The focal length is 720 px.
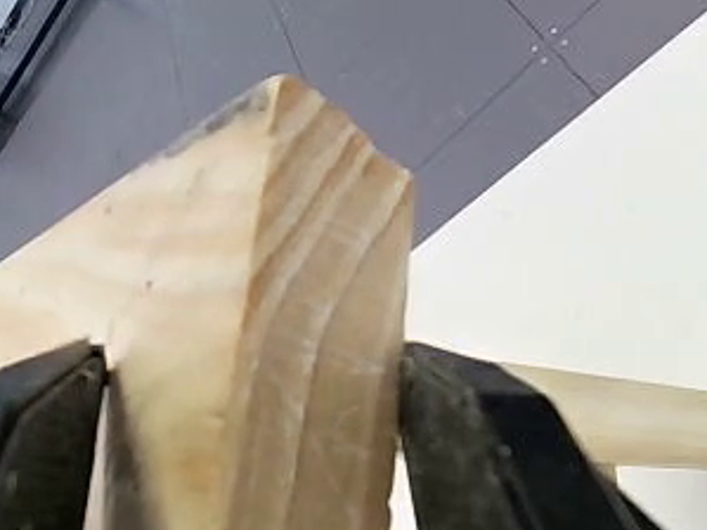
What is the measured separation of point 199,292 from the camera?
9.1 cm

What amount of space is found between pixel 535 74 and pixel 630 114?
0.990m

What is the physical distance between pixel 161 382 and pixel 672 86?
31.6 cm

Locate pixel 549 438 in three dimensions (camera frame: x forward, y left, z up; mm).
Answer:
(74, -19, -17)

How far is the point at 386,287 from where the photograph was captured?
0.321 ft

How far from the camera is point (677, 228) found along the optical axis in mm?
317

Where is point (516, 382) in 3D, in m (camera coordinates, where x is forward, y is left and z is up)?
(0.086, -0.019, -0.014)

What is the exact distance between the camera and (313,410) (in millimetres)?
86

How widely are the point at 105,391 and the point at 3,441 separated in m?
0.029

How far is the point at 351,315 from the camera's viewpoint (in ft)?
0.305

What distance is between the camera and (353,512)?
3.42 inches

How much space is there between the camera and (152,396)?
0.293 feet

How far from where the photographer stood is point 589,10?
1261mm

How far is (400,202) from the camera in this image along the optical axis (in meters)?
0.103

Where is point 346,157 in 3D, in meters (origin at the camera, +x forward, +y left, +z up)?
(0.098, 0.001, 0.014)
